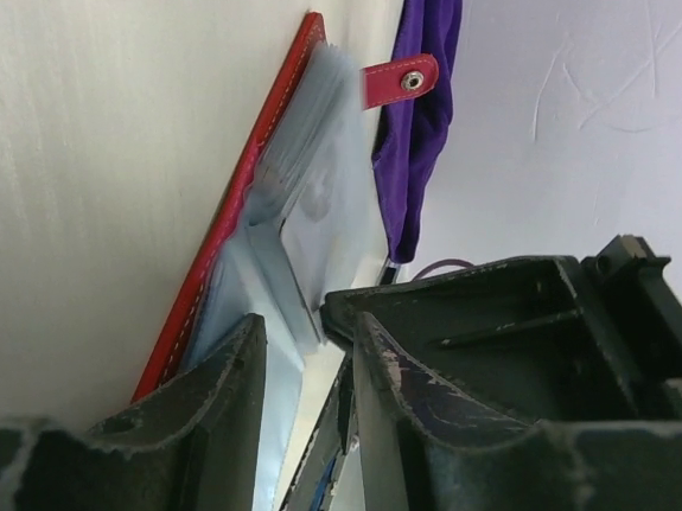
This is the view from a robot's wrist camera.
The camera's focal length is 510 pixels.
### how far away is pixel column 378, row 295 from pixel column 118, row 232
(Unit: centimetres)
I get 9.5 cm.

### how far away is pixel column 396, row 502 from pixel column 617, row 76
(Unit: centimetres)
I get 64.4 cm.

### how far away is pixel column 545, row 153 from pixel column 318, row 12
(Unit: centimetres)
I get 54.6 cm.

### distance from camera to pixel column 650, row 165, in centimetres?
It's 62.2 cm away.

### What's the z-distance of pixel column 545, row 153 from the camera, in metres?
0.645 m.

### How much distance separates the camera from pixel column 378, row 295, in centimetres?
16.6 cm or so.

